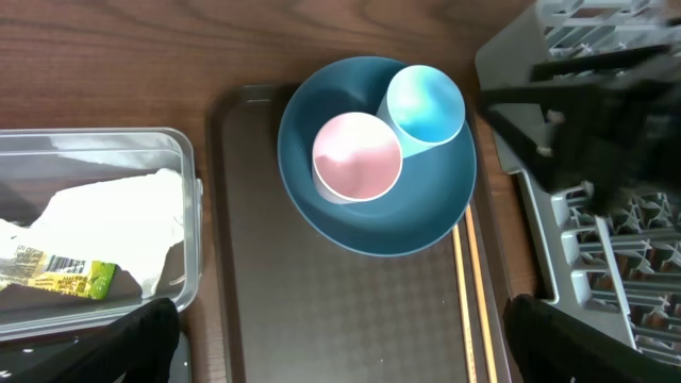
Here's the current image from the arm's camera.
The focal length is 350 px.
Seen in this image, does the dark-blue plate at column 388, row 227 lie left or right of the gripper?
Right

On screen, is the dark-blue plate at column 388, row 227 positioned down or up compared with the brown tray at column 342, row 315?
Up

